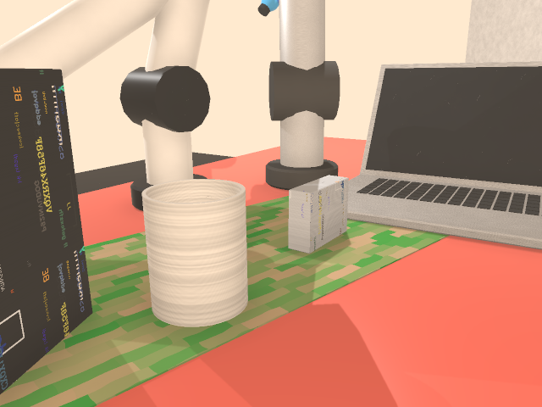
Operator: From the camera, how far is the laptop at (455, 152)?
Robot: About 0.759 meters.
Operator: Depth difference? the spot at (322, 236) vs. the mug at (196, 250).
Robot: About 0.176 meters.
Operator: Please report the distance between the lens and the spot at (242, 231).
Robot: About 0.360 meters.
Operator: How far back from the lens is the spot at (534, 114)?
Robot: About 0.715 meters.
Operator: As seen in the photo, which lies farther from the camera: the spot at (138, 309) or the box at (318, 213)?
Robot: The box at (318, 213).
